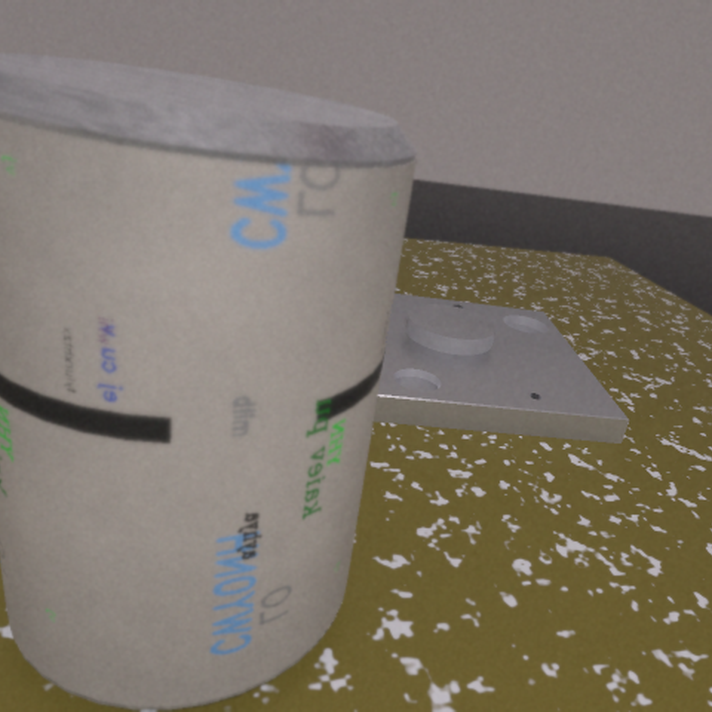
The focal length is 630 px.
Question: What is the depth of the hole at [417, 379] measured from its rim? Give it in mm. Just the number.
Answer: 4

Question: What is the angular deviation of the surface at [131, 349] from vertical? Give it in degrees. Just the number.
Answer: 0

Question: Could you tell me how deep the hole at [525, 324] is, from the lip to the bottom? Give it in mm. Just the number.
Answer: 5

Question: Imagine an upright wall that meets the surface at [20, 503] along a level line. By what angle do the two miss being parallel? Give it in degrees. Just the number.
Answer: 0

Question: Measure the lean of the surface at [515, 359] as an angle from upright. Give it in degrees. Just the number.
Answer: 90

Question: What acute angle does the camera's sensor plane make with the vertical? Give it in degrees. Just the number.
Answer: 25

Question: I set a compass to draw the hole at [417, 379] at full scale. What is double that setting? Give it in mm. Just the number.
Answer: 19

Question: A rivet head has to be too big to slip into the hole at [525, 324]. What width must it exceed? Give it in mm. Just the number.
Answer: 23

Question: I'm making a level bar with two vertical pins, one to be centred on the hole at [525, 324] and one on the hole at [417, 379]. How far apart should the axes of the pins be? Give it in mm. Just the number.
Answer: 100

